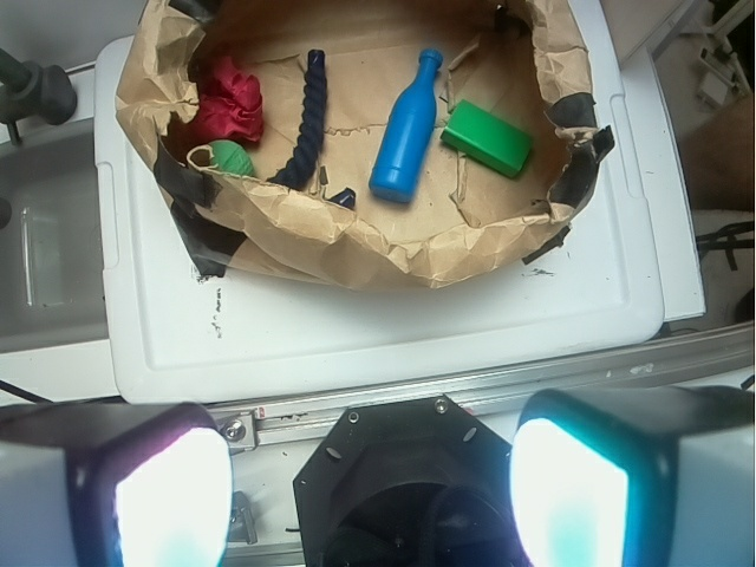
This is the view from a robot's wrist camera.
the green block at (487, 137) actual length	6.2 cm
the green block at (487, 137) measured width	3.3 cm
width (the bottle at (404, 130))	3.2 cm
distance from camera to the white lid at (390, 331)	27.9 cm
